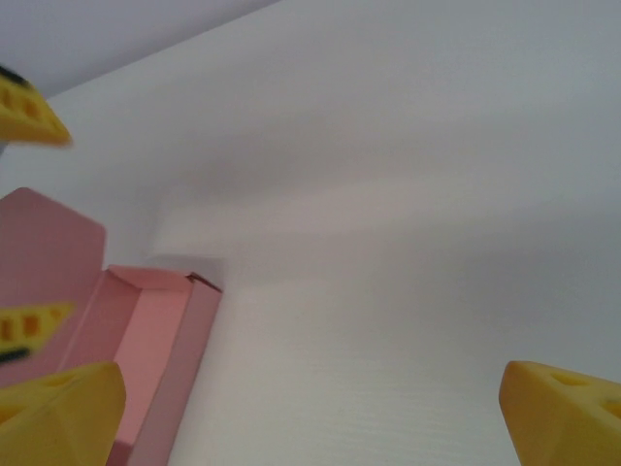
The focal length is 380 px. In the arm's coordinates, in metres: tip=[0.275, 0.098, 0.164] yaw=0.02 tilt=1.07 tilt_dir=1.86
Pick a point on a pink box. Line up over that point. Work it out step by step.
Pink box: pixel (141, 317)
Going straight down, the gripper lands at: (436, 423)
Offset right in the picture ≈ -0.246 m
Offset up in the picture ≈ 0.096 m
Picture right, in the arm's axes = (cos(yaw), sin(yaw)) = (cos(0.02), sin(0.02)) = (1.000, 0.020)
Picture up, in the arm's axes = (-sin(yaw), cos(yaw)) = (-0.020, 1.000)
Move = offset right × picture right + offset up × picture up = -0.246 × (1.000, 0.020) + 0.096 × (-0.020, 1.000) = (-0.248, 0.091) m
Goal = tip + move = (0.275, 0.098) + (-0.248, 0.091) = (0.027, 0.189) m
Length of the move = √((-0.248)² + 0.091²) = 0.264 m
Lined up before the move (within 0.02 m)? 0.264 ≥ 0.02, so no
